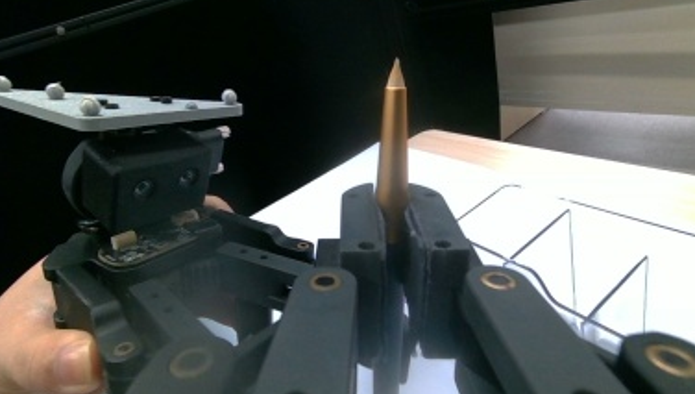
Operator: Distance of the surface at [394, 197] from the lens? Use cm.
Robot: approx. 9.5 cm
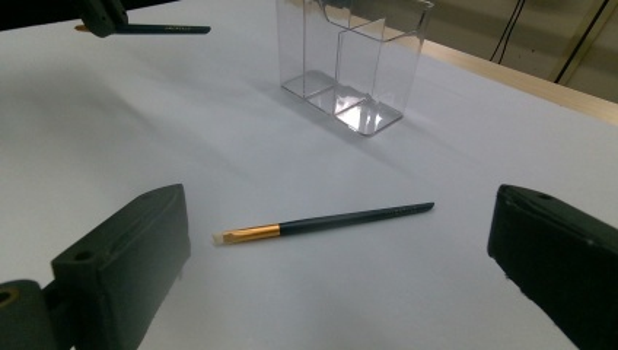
Operator: Distance of the surface at [175, 86] from the lens? Use cm.
Robot: approx. 34.0 cm
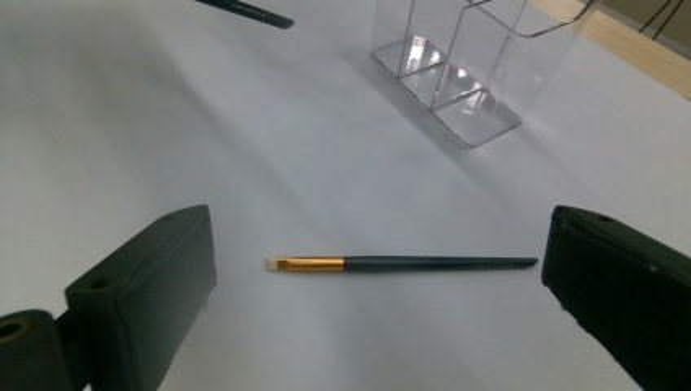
Operator: Distance of the surface at [374, 253] from the lens? Use cm.
Robot: approx. 19.9 cm
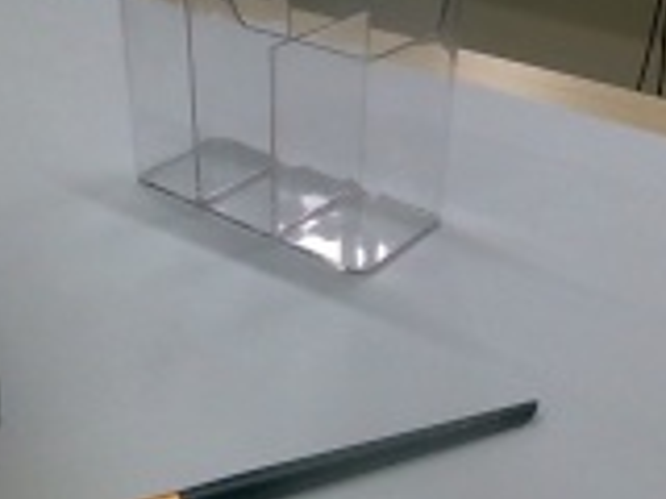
Operator: Distance of the surface at [489, 151] from the lens? Use cm.
Robot: approx. 42.8 cm
